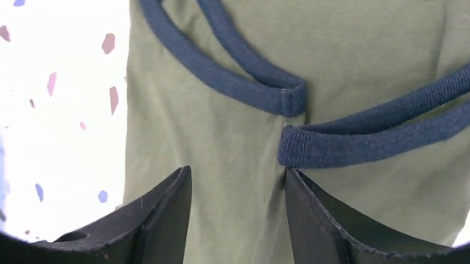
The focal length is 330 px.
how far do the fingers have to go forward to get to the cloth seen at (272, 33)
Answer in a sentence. I'd say 9.8 cm.
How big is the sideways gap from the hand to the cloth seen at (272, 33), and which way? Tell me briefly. 2.1 cm right or so.
